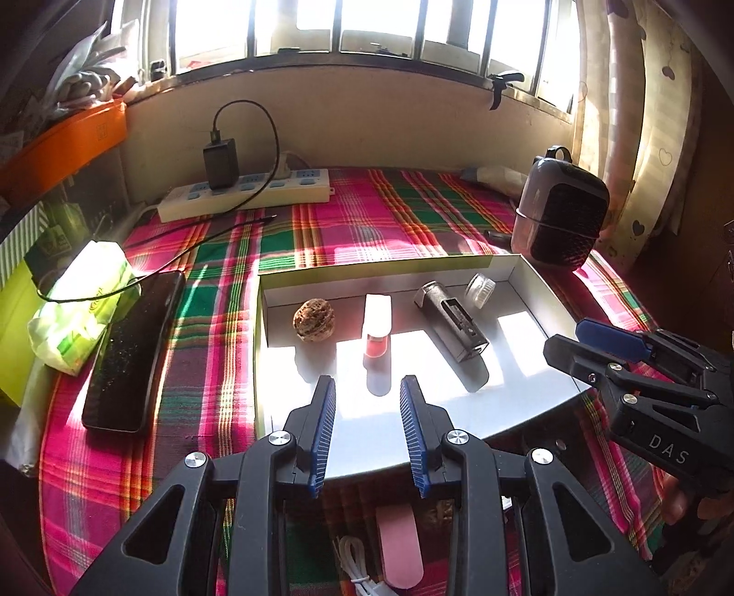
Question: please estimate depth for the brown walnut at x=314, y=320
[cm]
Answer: 18.5 centimeters

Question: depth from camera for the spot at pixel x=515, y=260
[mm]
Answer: 250 millimeters

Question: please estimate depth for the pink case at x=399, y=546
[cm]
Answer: 9.9 centimeters

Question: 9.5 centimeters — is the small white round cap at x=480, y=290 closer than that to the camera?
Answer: nope

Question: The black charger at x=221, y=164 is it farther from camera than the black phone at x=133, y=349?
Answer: yep

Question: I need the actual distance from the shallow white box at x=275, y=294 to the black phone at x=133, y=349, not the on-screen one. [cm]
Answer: 13.1 centimeters

